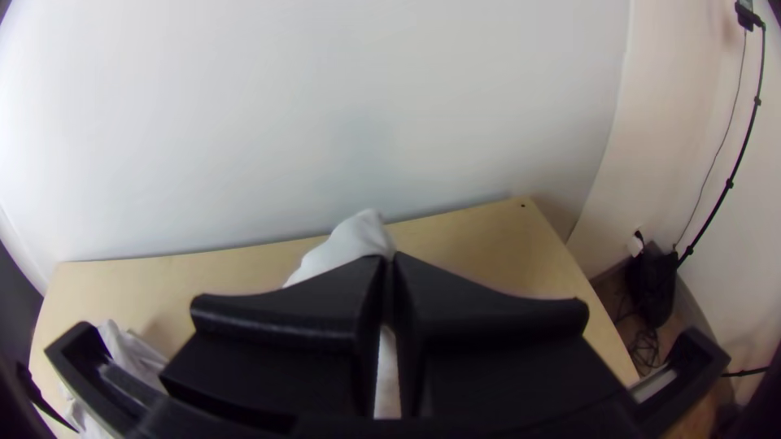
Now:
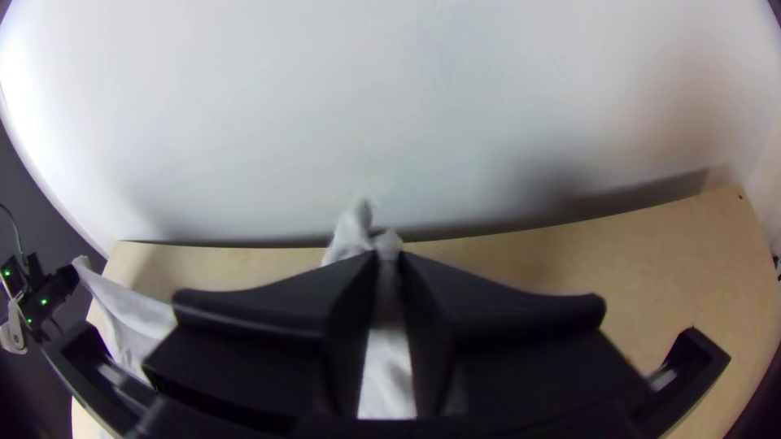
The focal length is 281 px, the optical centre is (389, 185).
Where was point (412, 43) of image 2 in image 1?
[256, 140]
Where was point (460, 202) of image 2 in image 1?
[294, 222]
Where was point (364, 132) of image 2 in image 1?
[237, 183]
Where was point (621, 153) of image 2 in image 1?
[393, 188]
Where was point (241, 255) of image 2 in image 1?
[169, 260]
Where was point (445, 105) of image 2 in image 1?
[274, 169]
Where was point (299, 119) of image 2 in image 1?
[206, 175]
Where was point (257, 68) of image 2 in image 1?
[187, 147]
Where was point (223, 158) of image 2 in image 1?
[163, 194]
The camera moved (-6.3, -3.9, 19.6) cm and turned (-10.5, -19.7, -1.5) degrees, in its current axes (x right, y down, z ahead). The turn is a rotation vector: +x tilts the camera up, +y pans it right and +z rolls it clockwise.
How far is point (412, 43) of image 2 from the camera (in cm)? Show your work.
Same point in image 1: (256, 140)
Lens distortion: too large to triangulate
Depth: about 15.0 cm
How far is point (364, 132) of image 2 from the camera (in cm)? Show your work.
Same point in image 1: (237, 183)
Lens distortion: too large to triangulate
Depth: about 20.2 cm
